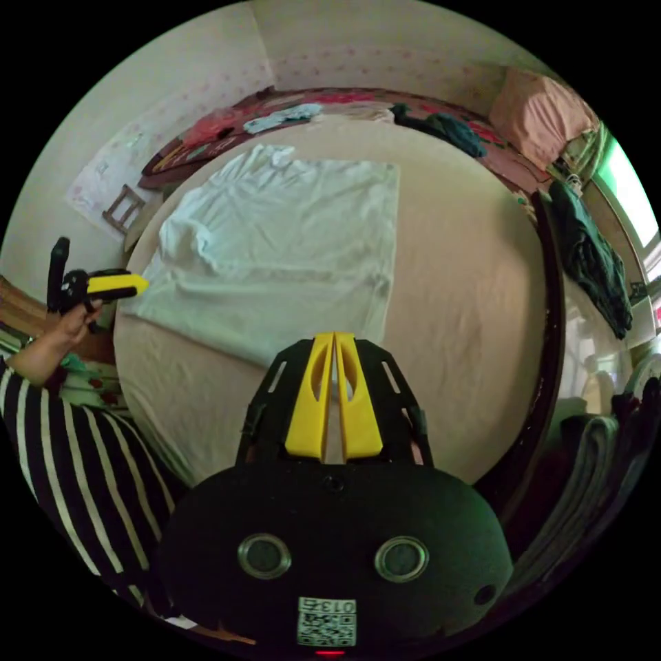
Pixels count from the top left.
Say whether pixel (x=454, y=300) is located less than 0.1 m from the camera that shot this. no
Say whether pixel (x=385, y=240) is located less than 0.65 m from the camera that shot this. yes
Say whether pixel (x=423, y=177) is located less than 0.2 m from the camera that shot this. no
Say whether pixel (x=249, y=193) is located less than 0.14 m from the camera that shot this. no
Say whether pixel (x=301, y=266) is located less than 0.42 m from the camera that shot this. yes
